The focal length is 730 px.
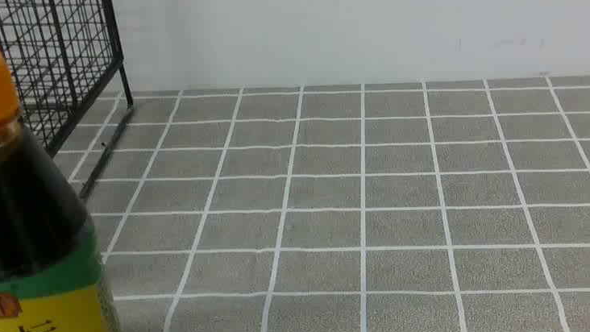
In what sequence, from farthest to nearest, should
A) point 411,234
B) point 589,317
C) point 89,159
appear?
point 89,159 → point 411,234 → point 589,317

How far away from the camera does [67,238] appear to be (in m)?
0.277

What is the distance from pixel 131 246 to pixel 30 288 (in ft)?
0.501

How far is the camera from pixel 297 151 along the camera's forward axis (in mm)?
507

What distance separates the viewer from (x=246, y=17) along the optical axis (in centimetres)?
56.9

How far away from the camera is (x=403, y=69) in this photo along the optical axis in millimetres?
583

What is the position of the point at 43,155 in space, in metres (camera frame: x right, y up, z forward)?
(-0.092, 0.003, 0.276)

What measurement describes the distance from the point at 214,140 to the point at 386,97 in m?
0.138

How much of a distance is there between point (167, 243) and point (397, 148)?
17.2 cm

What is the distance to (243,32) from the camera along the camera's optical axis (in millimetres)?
575

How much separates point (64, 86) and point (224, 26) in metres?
0.129

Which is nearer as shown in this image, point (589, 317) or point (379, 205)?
point (589, 317)

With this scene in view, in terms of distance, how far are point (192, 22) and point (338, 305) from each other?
0.962ft

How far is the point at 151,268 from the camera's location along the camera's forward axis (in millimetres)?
406

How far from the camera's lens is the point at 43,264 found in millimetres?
271

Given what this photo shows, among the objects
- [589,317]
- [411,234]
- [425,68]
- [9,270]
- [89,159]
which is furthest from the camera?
[425,68]

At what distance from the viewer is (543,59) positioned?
0.569 meters

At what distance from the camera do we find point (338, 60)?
58.2 centimetres

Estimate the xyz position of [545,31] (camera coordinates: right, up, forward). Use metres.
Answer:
(0.190, 0.102, 0.557)

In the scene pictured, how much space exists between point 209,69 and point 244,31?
0.145 ft

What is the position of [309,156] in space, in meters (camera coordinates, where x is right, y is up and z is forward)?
(0.010, 0.006, 0.499)

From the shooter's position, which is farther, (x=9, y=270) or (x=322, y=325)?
(x=322, y=325)

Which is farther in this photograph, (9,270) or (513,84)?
(513,84)
